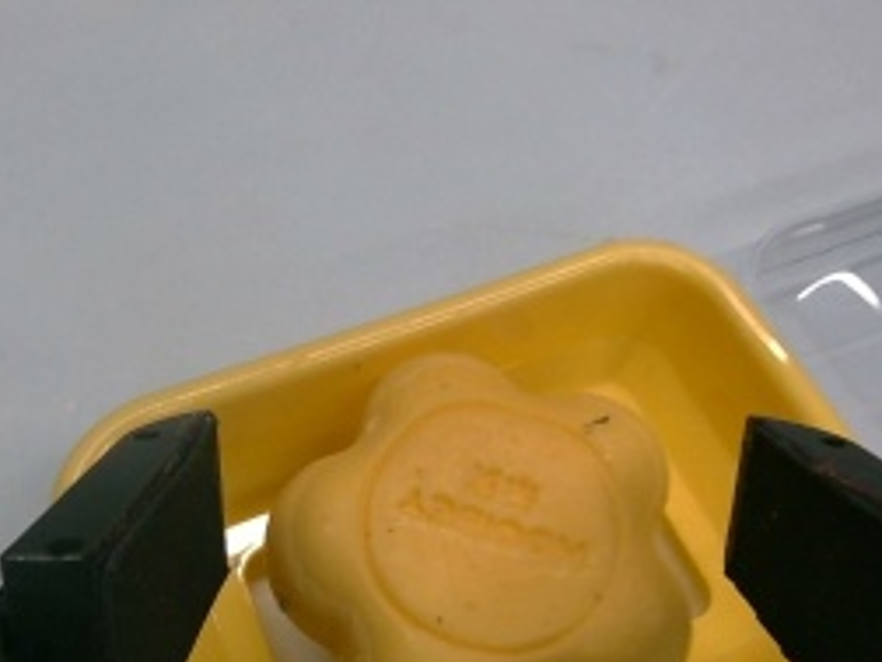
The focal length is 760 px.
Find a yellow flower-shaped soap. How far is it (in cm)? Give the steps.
Position in the image: (477, 569)
Edges: (291, 616), (668, 485)
Apparent size = sqrt((668 - 291)**2 + (616 - 485)**2) = 399 px
Physical size ~ 6.0 cm
Depth = focal length * physical size / apparent size = 760 * 6.0 / 399 = 11.4 cm
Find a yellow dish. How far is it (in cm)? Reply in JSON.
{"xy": [621, 323], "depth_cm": 15.4}
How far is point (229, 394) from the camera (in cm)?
12.9
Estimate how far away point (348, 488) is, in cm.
11.1
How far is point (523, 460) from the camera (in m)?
0.113
